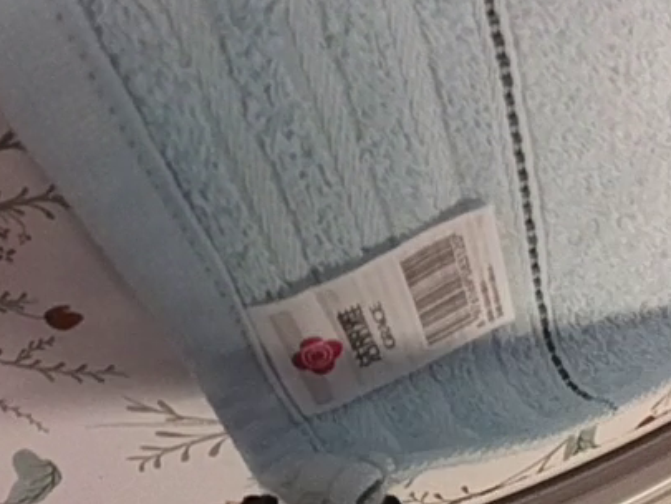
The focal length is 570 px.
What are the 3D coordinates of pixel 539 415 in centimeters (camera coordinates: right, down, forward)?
(5.3, 4.2, 13.6)

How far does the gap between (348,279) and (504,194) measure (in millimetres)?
33

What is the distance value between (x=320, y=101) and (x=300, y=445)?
75mm

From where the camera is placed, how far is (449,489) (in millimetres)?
151

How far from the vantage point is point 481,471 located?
15.0 cm

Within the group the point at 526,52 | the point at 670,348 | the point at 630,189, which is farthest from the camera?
the point at 670,348

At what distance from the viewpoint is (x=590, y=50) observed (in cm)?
9.3

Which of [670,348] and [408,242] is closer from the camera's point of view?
[408,242]

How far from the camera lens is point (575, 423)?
142 mm

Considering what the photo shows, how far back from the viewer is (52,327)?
3.97 inches

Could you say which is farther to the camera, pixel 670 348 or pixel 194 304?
pixel 670 348

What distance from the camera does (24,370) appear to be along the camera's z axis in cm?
10.4

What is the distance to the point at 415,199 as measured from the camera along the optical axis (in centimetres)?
9.8

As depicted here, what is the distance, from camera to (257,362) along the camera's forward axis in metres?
0.11

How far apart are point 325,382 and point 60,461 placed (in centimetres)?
6.7

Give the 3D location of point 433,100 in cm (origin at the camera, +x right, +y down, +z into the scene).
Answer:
(1.6, -2.5, 9.0)

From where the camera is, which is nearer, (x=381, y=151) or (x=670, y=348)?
(x=381, y=151)

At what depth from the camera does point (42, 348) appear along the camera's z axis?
103 mm

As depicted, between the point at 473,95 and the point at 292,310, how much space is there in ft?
0.17

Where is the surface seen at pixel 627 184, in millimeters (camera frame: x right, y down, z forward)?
(63, -14, 110)

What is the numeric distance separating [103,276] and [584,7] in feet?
0.33

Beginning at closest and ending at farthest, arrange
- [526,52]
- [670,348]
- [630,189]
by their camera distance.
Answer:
1. [526,52]
2. [630,189]
3. [670,348]

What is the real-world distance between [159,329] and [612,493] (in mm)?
173
